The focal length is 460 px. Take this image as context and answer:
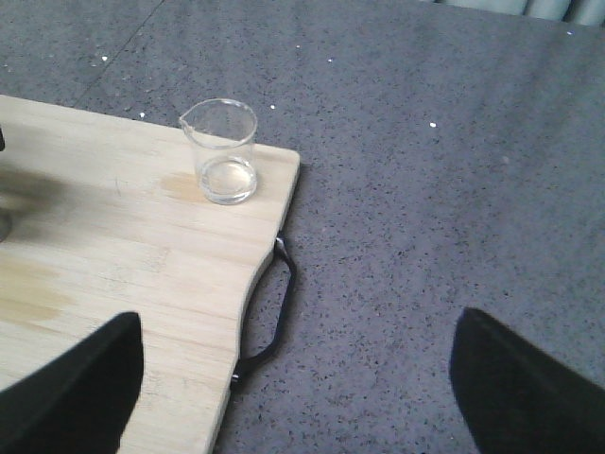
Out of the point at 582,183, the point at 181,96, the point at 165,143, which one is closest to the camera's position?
the point at 165,143

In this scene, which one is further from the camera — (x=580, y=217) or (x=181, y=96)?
(x=181, y=96)

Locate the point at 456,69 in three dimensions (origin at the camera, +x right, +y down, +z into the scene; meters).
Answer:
(0.161, -0.158, 0.500)

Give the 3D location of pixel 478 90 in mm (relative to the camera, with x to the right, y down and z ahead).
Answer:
(177, -130, 478)

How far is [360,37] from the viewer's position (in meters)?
0.530

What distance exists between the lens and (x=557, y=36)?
0.557 m

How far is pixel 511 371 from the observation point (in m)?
0.090

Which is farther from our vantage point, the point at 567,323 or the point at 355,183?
the point at 355,183

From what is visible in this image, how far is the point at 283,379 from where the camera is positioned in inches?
10.88

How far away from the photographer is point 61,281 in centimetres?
28.9

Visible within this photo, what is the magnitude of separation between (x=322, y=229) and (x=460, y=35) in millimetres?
339

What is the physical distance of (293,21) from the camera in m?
0.542

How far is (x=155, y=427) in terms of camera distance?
23.8cm

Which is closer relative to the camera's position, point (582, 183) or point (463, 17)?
point (582, 183)

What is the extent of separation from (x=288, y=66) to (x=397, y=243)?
24.1 centimetres

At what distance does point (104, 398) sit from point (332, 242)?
258mm

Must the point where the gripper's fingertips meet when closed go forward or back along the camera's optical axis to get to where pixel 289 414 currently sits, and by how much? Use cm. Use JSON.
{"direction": "forward", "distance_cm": 14.7}

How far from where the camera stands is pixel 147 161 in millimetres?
361

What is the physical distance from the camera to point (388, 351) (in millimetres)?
292

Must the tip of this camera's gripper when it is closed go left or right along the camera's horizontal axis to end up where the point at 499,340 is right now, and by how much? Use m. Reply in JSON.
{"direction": "right", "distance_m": 0.039}

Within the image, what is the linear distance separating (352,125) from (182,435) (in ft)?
0.969

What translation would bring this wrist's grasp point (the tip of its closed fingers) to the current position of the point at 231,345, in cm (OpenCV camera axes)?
(-4.4, 4.3, 15.2)

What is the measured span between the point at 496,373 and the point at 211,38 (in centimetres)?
49.3

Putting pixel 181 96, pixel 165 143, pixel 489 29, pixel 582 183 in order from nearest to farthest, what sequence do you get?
1. pixel 165 143
2. pixel 582 183
3. pixel 181 96
4. pixel 489 29

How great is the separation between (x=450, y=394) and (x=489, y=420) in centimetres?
19.4

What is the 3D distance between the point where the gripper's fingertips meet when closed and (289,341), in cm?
18.1

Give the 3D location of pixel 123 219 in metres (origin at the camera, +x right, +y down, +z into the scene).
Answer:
(-0.127, 0.002, 0.323)
